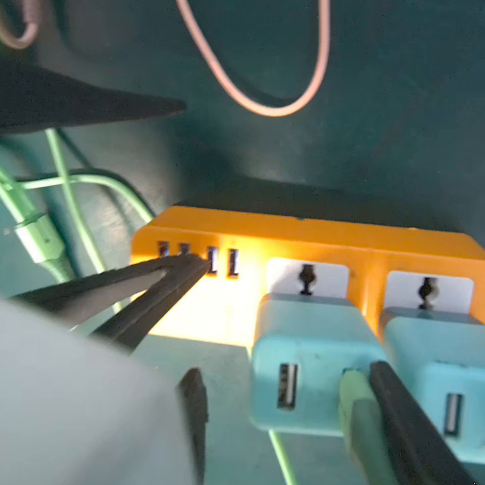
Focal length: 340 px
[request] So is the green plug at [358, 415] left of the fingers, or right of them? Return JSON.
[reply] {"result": "right"}
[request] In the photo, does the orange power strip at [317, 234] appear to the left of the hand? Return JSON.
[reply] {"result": false}
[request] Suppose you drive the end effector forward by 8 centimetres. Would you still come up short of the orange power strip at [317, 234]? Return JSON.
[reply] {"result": false}
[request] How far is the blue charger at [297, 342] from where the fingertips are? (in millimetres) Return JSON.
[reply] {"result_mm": 13}
